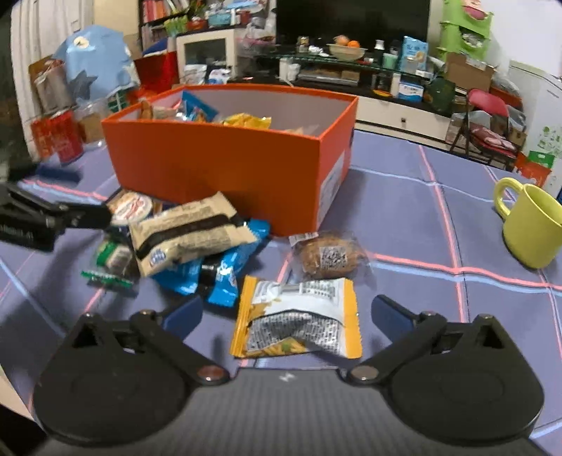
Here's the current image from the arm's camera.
Looking at this photo, what's the depth of the surface at (138, 73) in metres? A rough figure will do. Format: JSON
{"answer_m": 1.43}
Find the real distance, not the image one, between the surface at (163, 255) and the surface at (435, 323). I need it in metres. A rough figure will do. Format: JSON
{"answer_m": 0.16}
Quick one: how much further out is the surface at (435, 181) than the surface at (435, 323) in metres? A rough figure will do. Format: JSON
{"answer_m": 0.26}
Estimate the camera's range to the surface at (263, 266). I need it in metres. A rough figure will do. Format: JSON
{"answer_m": 0.22}
How far into the scene is the surface at (163, 255), counting from the camera in metres? A rough figure will do. Format: JSON
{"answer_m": 0.16}
whats closer to the camera the surface at (442, 305) or the surface at (161, 151)
Format: JSON
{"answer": "surface at (442, 305)"}
Between the surface at (435, 181) and the surface at (161, 151), how far is it in metres? A rough figure will do. Format: JSON
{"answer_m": 0.36}
